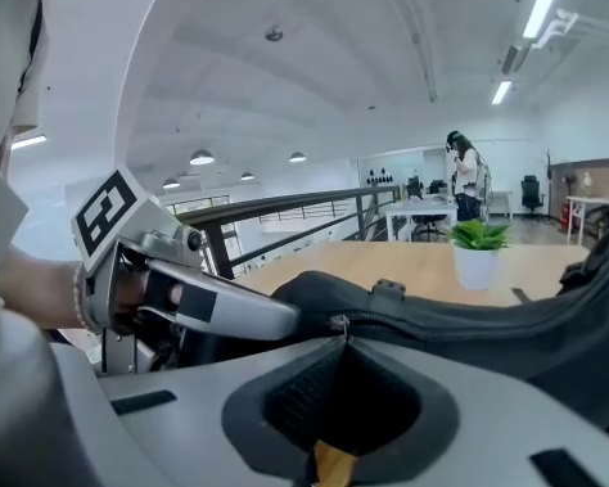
> What distance is point x=297, y=67 from the camera at? I need it in m.
3.00
> Distance, point x=490, y=121 to point x=238, y=108? I need it in m.
6.15
> Give me the difference in range between point x=301, y=81 and point x=221, y=303, the first being farther. I need it in m.
3.33
> What's the distance from my viewpoint to point x=211, y=136? I need it in m.
4.71
> Please determine how far apart point x=301, y=81 and point x=436, y=233 are. I need it in m.
4.17
> Based on this photo, what's the distance between point x=221, y=303 and point x=211, y=136? I need it in m.
5.93
> Point x=436, y=233 is how far from the camera? I need it in m.
3.08
> Point x=490, y=121 closer than 1 m to the lens?
No
